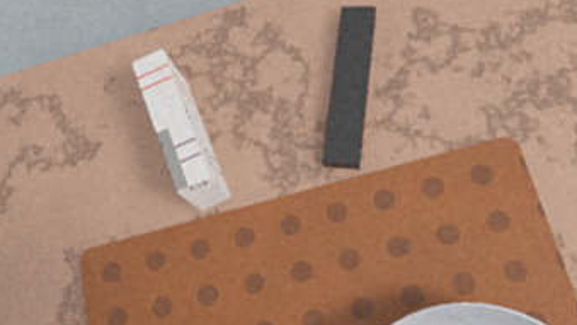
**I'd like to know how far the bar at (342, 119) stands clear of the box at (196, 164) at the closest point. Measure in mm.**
71

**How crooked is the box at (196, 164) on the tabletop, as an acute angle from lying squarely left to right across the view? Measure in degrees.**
68

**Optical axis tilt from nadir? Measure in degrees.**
22

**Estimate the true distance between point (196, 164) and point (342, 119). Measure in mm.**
109

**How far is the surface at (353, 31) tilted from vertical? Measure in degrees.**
90

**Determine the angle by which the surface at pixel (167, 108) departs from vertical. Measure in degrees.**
90

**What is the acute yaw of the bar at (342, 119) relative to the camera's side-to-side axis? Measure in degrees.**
82

